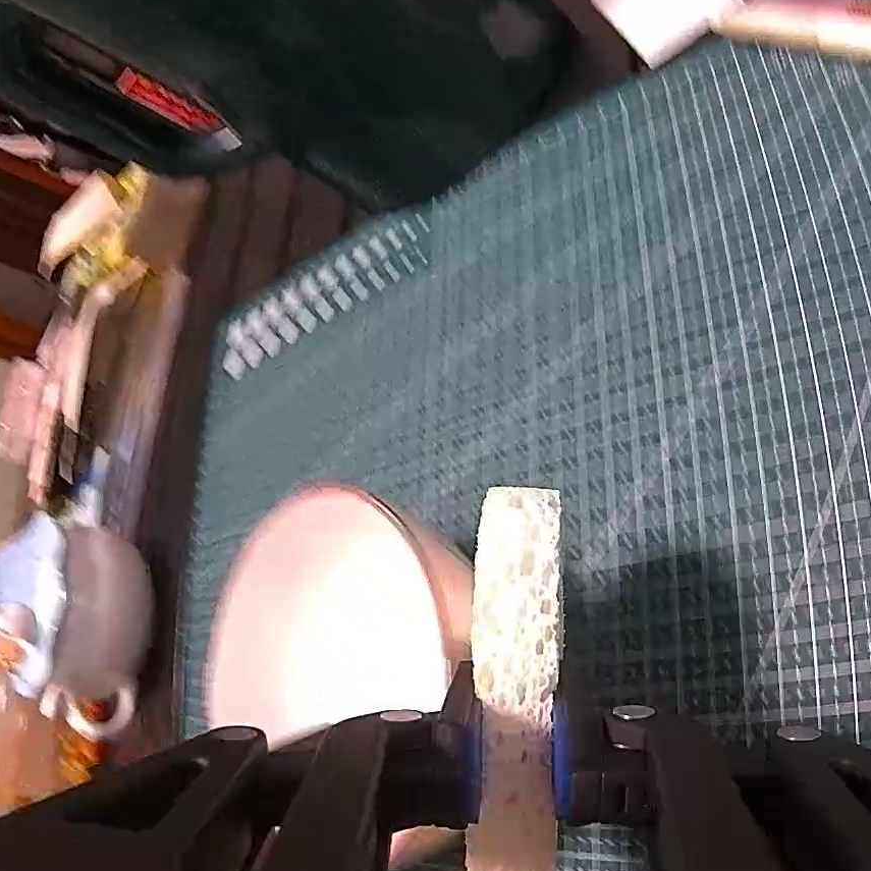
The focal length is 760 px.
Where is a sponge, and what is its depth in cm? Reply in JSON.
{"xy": [516, 549], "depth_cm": 13.0}
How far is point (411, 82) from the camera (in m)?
0.270
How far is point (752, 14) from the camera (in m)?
0.220
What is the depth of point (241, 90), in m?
0.262
